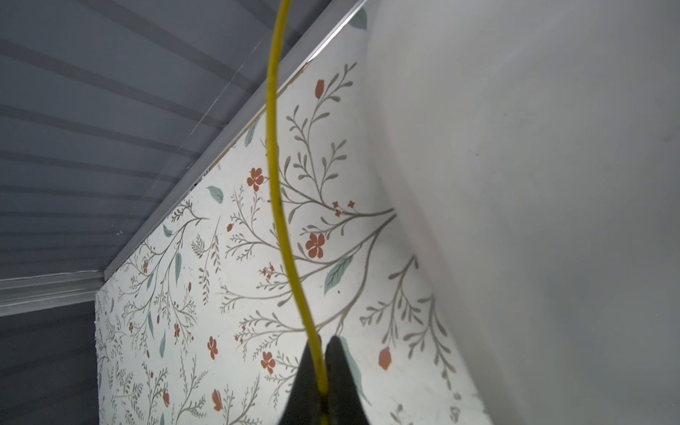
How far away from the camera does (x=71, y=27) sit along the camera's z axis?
13.9 centimetres

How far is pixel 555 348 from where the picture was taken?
0.303ft

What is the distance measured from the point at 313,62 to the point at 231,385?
237mm

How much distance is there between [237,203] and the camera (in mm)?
202

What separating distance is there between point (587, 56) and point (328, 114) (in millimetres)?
111

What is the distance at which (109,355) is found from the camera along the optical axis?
37.4 centimetres

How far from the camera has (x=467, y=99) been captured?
10.9 cm

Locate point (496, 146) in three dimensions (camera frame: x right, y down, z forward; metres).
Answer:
(0.062, -0.025, 0.101)

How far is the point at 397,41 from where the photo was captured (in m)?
0.13

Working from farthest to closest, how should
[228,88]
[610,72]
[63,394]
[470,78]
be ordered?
[63,394] → [228,88] → [470,78] → [610,72]

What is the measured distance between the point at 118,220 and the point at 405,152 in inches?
16.63

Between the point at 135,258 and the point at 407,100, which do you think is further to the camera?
the point at 135,258

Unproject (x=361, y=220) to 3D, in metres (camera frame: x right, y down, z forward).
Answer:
(0.011, 0.004, 0.137)

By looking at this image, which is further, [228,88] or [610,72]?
[228,88]

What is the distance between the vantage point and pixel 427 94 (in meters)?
0.12

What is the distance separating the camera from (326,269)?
5.89 inches

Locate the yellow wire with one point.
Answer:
[276, 193]

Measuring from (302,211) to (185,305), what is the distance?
0.591ft
